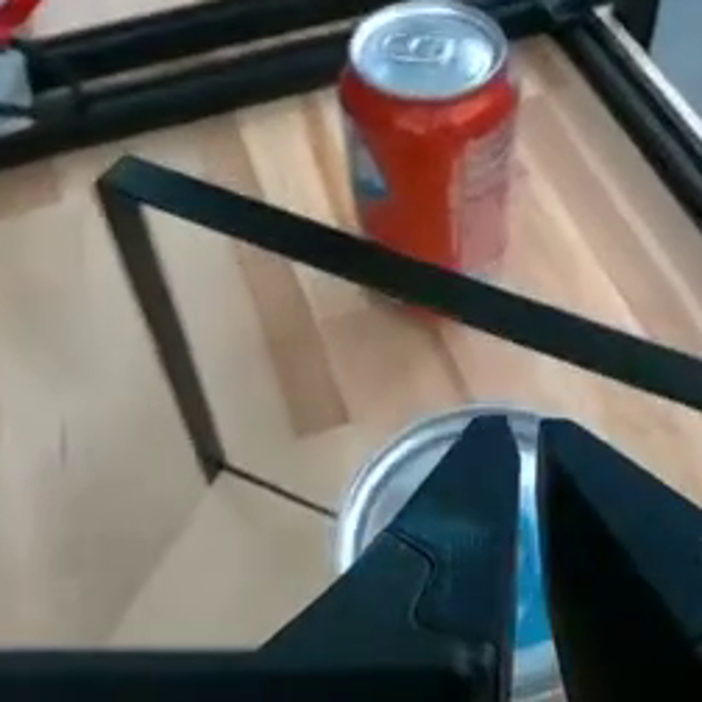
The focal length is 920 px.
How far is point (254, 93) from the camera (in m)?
0.481
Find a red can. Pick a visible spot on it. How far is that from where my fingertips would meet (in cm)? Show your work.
Where the fingertips would meet: pixel (541, 471), depth: about 10.9 cm
Red can: pixel (427, 93), depth: about 31.0 cm
Ahead = object depth - fingertip depth = 31.0 - 10.9 = 20.1 cm
Right of the fingertips: about -1.9 cm
Down from the fingertips: about -9.4 cm
Straight-line distance = sqrt(ahead^2 + right^2 + down^2) = sqrt(20.1^2 + (-1.9)^2 + (-9.4)^2) = 22.3 cm
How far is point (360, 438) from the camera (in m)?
0.364
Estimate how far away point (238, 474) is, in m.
0.304
